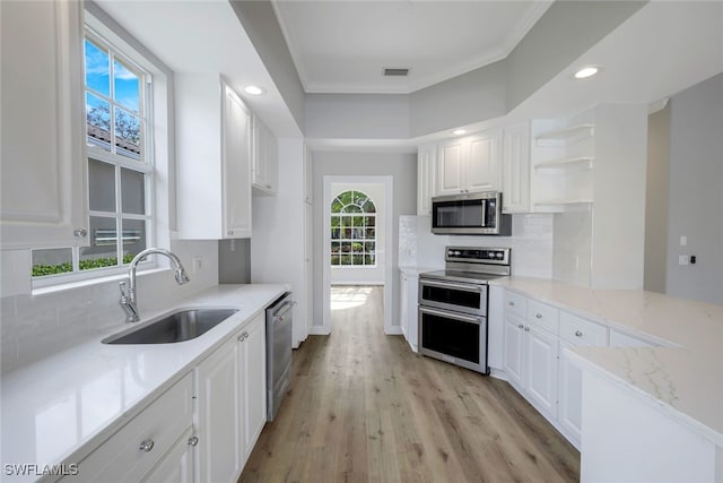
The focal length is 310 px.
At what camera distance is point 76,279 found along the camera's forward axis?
55.1 inches

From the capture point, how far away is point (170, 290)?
6.35 ft

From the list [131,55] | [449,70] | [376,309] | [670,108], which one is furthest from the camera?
[376,309]

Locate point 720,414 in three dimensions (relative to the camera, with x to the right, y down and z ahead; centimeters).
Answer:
(89, 43, 78)

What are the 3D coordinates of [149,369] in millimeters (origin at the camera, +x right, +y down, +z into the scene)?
(-695, 419, 1029)

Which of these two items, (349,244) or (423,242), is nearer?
(423,242)

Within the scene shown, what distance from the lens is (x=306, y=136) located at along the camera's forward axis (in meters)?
3.38

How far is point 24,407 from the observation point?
795 millimetres

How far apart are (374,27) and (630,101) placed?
6.55 feet

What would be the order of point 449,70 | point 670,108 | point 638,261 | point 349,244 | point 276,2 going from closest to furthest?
point 276,2 < point 638,261 < point 449,70 < point 670,108 < point 349,244

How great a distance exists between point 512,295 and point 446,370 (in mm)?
979

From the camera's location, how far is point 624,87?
2.12 m

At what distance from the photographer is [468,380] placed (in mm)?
2838

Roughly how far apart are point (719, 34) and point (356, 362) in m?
3.33

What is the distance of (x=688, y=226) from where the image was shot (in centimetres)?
339

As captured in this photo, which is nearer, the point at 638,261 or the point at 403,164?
the point at 638,261

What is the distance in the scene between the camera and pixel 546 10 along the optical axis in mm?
2061

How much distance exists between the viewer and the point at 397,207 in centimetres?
402

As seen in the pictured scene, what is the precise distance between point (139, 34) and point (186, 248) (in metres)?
1.25

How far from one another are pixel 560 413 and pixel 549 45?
239 centimetres

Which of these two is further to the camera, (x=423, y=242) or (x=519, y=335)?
(x=423, y=242)

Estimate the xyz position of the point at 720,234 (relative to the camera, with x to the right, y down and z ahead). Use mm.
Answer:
(3610, -68, 3156)

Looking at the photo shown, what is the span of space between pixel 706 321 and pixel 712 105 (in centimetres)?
305
